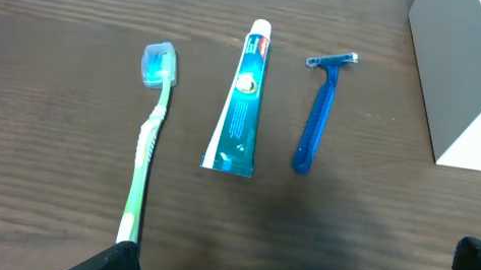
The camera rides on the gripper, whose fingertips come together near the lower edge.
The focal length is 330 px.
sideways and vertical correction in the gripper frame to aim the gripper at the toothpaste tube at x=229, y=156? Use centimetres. left 4.0 cm, down 3.4 cm
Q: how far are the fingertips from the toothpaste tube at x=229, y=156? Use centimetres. 13.2 cm
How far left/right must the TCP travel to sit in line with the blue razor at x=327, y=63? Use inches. right 1.3 in
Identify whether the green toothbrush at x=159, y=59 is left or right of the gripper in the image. left
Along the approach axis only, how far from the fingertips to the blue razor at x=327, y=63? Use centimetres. 21.6 cm
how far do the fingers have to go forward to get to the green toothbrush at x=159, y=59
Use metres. 0.187 m
